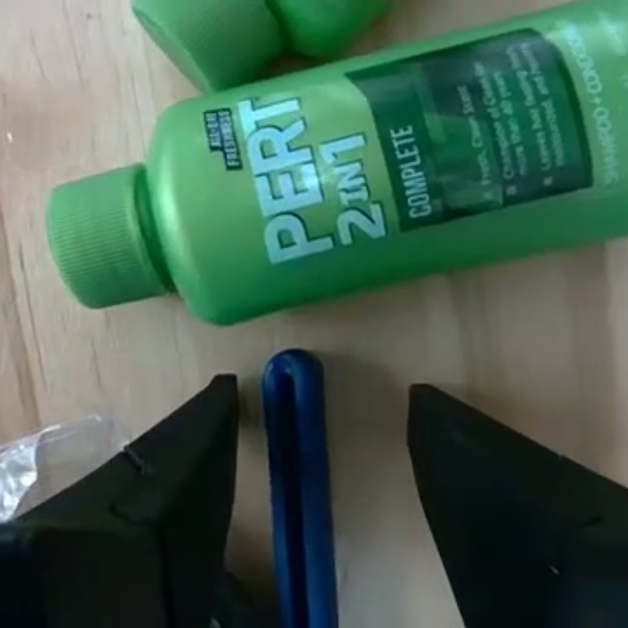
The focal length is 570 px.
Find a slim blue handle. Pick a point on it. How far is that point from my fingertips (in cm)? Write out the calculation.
Where the fingertips would meet: at (324, 418), depth ≈ 11.0 cm
Slim blue handle: at (295, 471), depth ≈ 10.2 cm
Forward = object depth - fingertip depth = 10.2 - 11.0 = -0.8 cm
Right of the fingertips ≈ -0.6 cm
Down from the fingertips ≈ 0.9 cm
Straight-line distance = √(forward² + right² + down²) = √((-0.8)² + (-0.6)² + 0.9²) = 1.3 cm
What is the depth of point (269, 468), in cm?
10.5
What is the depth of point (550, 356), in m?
0.104
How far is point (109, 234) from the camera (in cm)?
8.6
